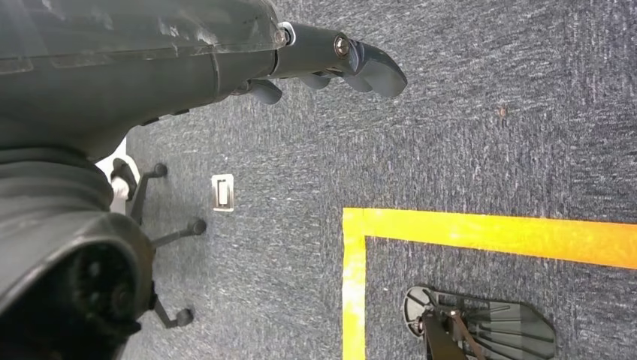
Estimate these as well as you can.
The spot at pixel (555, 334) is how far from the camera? 447 millimetres.
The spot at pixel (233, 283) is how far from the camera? 960 millimetres.
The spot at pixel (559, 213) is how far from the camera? 449 millimetres.
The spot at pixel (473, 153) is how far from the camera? 523 millimetres.
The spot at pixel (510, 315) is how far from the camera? 469 millimetres.
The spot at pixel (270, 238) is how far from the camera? 851 millimetres.
